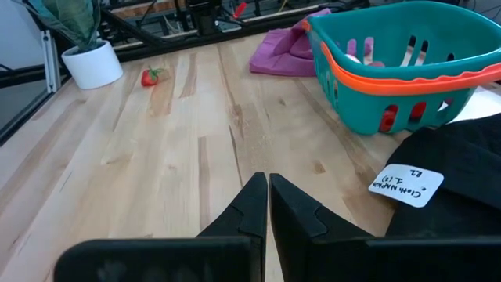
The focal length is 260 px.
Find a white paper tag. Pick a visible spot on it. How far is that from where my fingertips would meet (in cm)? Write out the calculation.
Where the fingertips would meet: at (274, 183), depth ≈ 10.9 cm
White paper tag: at (408, 183), depth ≈ 20.8 cm
Ahead = object depth - fingertip depth = 20.8 - 10.9 = 9.9 cm
Right of the fingertips ≈ 12.0 cm
Down from the fingertips ≈ 1.7 cm
Straight-line distance = sqrt(ahead^2 + right^2 + down^2) = sqrt(9.9^2 + 12.0^2 + 1.7^2) = 15.6 cm
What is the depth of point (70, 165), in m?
0.335
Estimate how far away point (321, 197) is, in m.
0.238
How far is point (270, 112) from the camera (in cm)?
36.7
